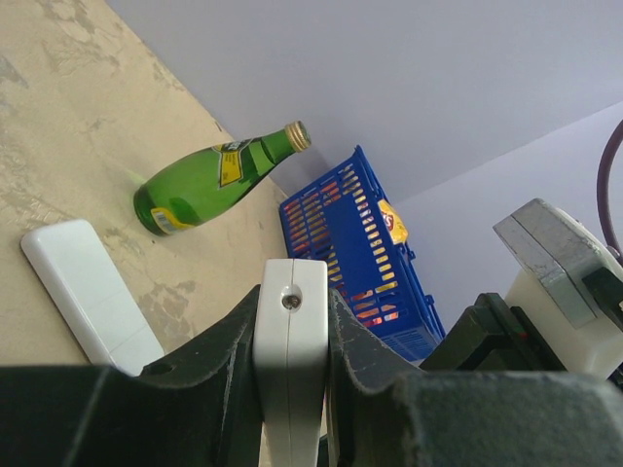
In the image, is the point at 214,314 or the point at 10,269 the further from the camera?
the point at 214,314

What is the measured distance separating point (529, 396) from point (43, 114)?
0.402 meters

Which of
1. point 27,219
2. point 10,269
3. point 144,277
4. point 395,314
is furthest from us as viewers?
point 395,314

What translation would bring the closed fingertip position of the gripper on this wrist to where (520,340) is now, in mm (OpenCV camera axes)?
(102, 24, 27)

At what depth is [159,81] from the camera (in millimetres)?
542

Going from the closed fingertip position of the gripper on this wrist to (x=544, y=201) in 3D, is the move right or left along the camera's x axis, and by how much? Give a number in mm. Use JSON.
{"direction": "right", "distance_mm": 104}

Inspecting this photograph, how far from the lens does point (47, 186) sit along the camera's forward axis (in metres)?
0.296

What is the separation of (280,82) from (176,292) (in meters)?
0.424

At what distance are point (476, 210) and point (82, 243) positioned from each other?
0.852m

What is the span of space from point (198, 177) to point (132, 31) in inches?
12.73

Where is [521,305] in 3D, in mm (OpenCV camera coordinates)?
(103, 35, 191)

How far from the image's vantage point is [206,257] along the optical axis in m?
0.469

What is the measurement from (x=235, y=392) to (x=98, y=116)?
40.4cm

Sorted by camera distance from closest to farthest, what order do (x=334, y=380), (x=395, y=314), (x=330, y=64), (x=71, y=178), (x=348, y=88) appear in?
(x=334, y=380), (x=71, y=178), (x=395, y=314), (x=330, y=64), (x=348, y=88)

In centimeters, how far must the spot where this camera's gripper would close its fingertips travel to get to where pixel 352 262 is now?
51.1

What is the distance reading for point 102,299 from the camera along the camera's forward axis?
10.97 inches

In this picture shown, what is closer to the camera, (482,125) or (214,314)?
(214,314)

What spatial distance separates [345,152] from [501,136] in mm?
394

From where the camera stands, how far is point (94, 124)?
14.86 inches

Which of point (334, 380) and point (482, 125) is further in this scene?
point (482, 125)

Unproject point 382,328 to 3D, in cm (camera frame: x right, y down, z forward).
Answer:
(10.0, 14.2, 58.6)

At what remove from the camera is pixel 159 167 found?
17.84 inches

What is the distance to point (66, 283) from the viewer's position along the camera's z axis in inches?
10.14

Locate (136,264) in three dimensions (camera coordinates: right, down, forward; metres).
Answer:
(-0.169, 0.026, 0.352)

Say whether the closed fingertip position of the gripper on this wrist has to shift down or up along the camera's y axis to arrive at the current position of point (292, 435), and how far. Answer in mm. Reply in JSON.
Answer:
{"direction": "down", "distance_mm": 44}

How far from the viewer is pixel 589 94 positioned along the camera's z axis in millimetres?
852

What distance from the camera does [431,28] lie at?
0.627 meters
